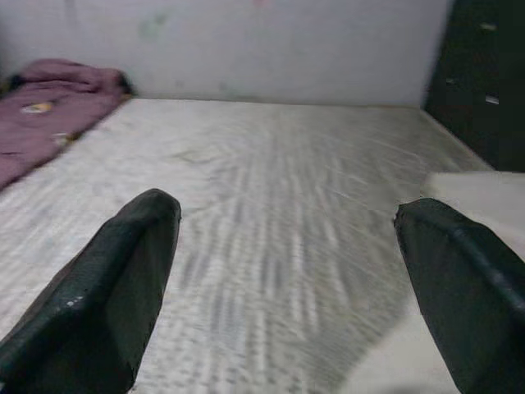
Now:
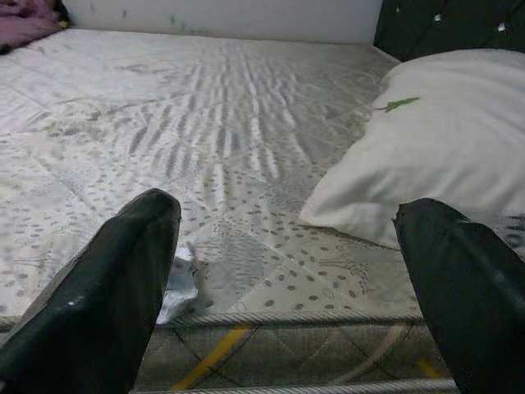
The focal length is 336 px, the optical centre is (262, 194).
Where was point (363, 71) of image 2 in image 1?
[411, 150]
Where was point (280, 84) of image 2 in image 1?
[325, 177]
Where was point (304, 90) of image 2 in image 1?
[349, 186]
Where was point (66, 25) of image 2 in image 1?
[129, 96]
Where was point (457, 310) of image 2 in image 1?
on the gripper
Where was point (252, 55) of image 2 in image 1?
[297, 130]
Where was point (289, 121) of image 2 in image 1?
[331, 239]
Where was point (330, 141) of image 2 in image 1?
[372, 272]
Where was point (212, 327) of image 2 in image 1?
out of view
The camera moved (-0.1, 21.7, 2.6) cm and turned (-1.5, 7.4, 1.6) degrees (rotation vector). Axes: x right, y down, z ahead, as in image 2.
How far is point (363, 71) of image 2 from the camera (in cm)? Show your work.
Same point in image 1: (411, 150)
Lens distortion: small
Corrected for the turn = (411, 150) rotated by (1.5, -7.4, -1.6) degrees = (361, 140)
Shift in y = 140 - 71 = 69 px
Pixels from centre = 140 - 194 = -54 px
Depth = (focal length × move down - pixels from centre × move ahead) / shift = (336 × 21.7 - (-54) × 2.6) / 69 = (7291.2 - (-140.4)) / 69 = 7431.6 / 69 = 107.7 cm
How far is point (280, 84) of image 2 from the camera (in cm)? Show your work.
Same point in image 1: (325, 177)
Lens distortion: small
Corrected for the turn = (325, 177) rotated by (1.5, -7.4, -1.6) degrees = (280, 167)
Shift in y = 167 - 84 = 83 px
Pixels from centre = 167 - 194 = -27 px
Depth = (focal length × move down - pixels from centre × move ahead) / shift = (336 × 21.7 - (-27) × 2.6) / 83 = (7291.2 - (-70.2)) / 83 = 7361.4 / 83 = 88.7 cm
